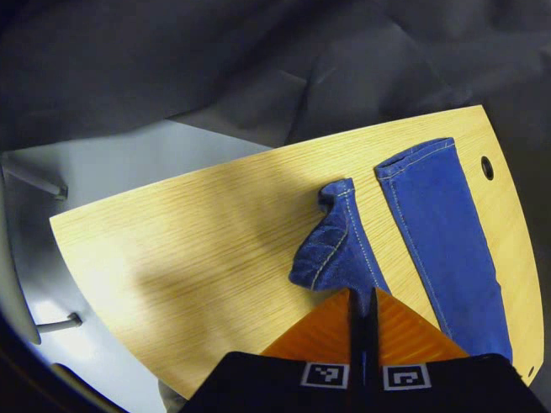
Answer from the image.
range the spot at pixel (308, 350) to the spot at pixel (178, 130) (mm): 1031
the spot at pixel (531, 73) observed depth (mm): 312
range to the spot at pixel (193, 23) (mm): 378
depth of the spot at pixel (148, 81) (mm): 540
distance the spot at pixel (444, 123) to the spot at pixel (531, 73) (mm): 293
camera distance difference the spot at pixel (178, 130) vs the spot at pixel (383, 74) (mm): 382
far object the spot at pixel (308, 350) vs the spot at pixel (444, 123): spot at pixel (444, 123)
